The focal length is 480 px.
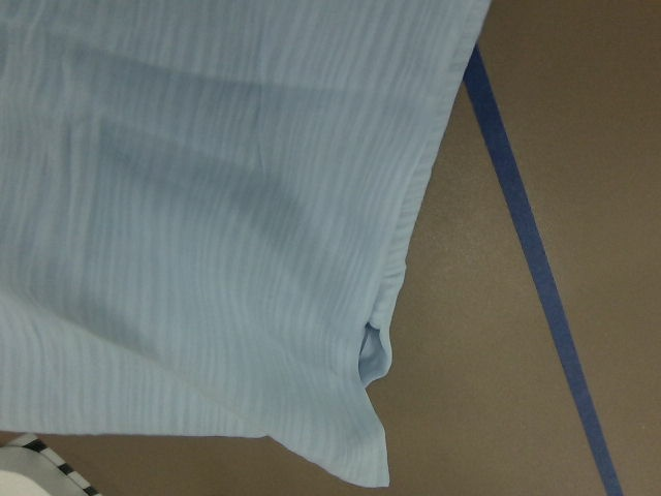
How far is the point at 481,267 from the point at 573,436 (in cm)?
14.2

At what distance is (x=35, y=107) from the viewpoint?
182 mm

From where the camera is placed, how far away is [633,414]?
29.4 centimetres

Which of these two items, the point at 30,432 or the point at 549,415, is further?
the point at 549,415

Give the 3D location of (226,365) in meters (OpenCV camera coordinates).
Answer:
(-0.047, 0.053, 0.213)

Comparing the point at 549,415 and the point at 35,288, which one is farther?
the point at 549,415

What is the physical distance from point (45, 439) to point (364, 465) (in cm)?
16.0

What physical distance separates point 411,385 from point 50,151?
0.204m

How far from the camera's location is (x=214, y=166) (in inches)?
7.70

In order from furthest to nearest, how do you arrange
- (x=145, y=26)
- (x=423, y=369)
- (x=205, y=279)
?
(x=423, y=369), (x=205, y=279), (x=145, y=26)

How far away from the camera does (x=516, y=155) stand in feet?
0.712

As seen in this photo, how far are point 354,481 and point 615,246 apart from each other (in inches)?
6.92

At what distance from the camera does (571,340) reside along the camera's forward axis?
0.264 metres

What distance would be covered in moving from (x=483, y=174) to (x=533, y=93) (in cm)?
3.9

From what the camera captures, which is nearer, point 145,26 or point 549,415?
point 145,26

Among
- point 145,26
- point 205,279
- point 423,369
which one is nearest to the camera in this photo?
point 145,26

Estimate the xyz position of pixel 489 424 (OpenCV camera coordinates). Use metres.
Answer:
(0.092, 0.104, 0.279)

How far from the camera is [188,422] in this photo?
0.230 m

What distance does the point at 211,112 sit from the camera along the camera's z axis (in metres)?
0.192

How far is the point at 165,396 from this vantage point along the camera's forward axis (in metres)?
0.223

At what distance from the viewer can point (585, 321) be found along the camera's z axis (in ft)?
0.853

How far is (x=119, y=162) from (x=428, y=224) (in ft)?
0.446

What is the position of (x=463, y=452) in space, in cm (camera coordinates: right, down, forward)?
(7.8, 12.3, 28.5)
